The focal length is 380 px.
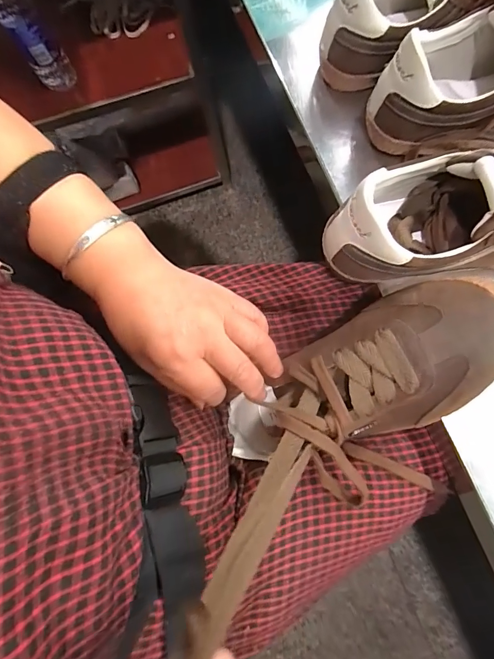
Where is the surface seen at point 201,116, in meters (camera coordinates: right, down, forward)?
(-0.120, -0.593, 1.045)

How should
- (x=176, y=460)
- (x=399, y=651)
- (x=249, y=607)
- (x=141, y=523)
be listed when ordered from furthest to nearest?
(x=399, y=651)
(x=249, y=607)
(x=176, y=460)
(x=141, y=523)

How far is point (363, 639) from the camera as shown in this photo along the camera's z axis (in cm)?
91.7

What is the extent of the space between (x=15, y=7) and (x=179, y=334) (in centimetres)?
72.0

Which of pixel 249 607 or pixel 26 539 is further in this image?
pixel 249 607

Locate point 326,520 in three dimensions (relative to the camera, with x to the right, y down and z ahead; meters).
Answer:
(0.068, 0.157, 0.315)

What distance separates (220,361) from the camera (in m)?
0.26

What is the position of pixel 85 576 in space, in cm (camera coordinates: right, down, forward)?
(-7.5, 11.7, 19.7)

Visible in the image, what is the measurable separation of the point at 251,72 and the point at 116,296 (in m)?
0.94

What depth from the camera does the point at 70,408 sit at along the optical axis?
0.21 metres

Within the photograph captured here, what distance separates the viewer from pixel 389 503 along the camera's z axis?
0.32 metres

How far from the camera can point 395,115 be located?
0.29 metres

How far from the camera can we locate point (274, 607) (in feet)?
1.02

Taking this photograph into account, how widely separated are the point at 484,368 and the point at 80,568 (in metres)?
0.25

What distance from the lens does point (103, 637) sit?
21.3 centimetres

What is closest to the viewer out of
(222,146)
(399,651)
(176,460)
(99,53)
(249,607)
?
(176,460)

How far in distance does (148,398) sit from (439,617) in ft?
3.44

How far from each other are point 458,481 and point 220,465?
213 millimetres

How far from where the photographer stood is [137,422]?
262mm

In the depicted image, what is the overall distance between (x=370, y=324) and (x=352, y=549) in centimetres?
19.5

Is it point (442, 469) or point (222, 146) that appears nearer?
point (442, 469)

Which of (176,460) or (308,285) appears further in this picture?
(308,285)

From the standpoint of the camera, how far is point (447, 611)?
0.89 m
